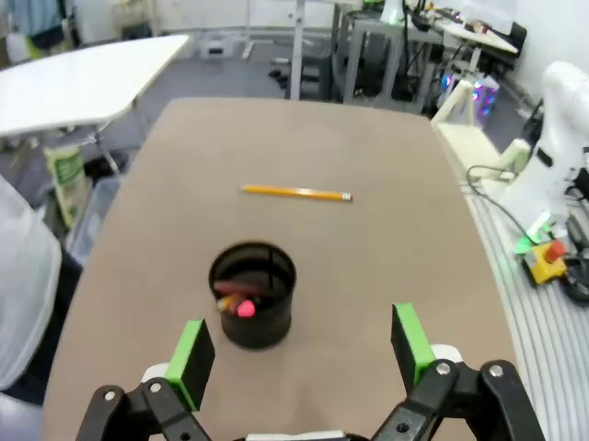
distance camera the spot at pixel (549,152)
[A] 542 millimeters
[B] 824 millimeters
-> [A]
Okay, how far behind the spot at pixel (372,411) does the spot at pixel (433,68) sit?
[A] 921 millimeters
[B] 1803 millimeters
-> [B]
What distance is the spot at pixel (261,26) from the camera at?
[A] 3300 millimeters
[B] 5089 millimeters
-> [A]
